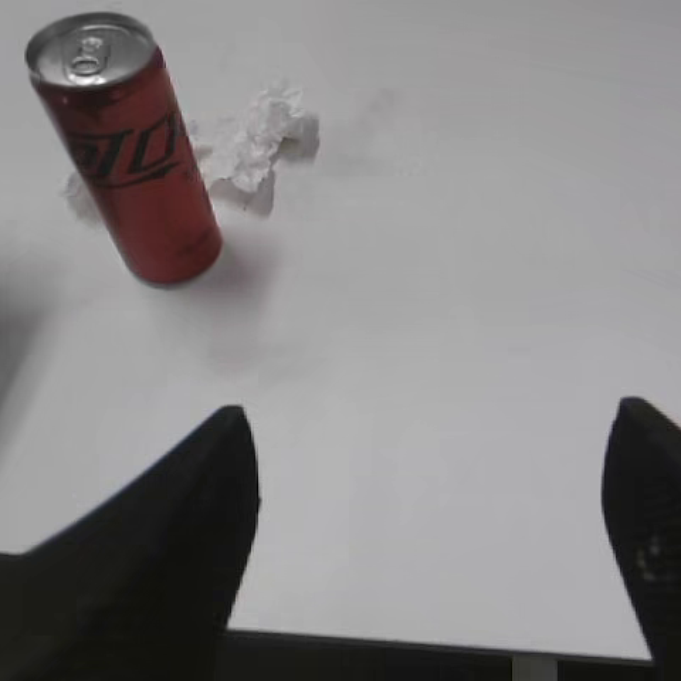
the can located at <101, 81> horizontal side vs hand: Left
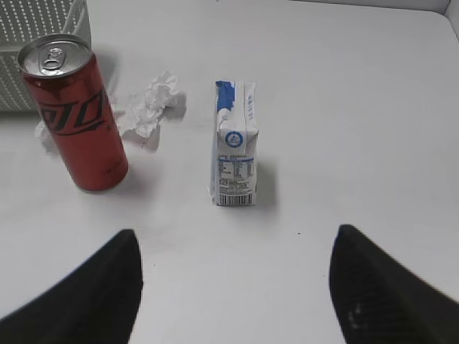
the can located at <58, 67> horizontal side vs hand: Left
